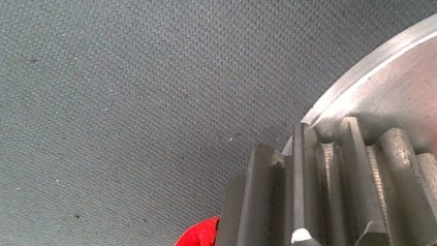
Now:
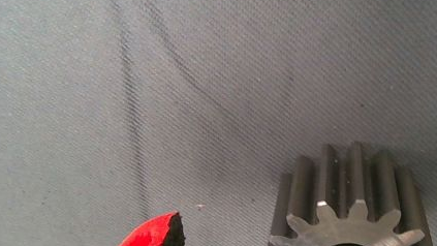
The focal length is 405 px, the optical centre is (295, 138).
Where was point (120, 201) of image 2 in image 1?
out of view
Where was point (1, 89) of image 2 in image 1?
out of view
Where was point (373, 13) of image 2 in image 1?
out of view
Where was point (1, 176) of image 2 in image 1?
out of view
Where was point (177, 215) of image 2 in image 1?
on the gripper
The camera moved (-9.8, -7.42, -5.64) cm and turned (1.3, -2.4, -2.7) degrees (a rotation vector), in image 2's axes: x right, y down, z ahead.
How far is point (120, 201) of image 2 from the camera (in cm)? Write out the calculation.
Match in image 1: out of view, so can't triangulate
Depth by eye ≈ 13.3 cm
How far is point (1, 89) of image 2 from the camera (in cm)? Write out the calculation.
Match in image 1: out of view, so can't triangulate
Depth by eye ≈ 11.4 cm
